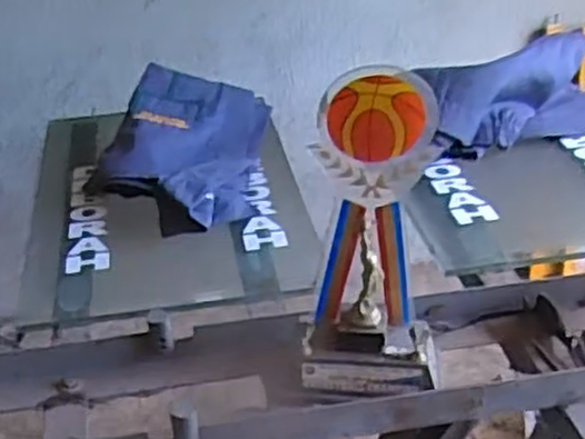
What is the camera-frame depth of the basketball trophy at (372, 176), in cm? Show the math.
Opposite edges: (374, 65), (368, 394)
Real size across the line of sight ≈ 32.4 cm
Apparent size = √((374 - 368)² + (394 - 65)²) = 329 px
Focal length ≈ 790 px
Distance from the camera = focal length × real size / apparent size = 790 × 32.4 / 329 = 77.8 cm
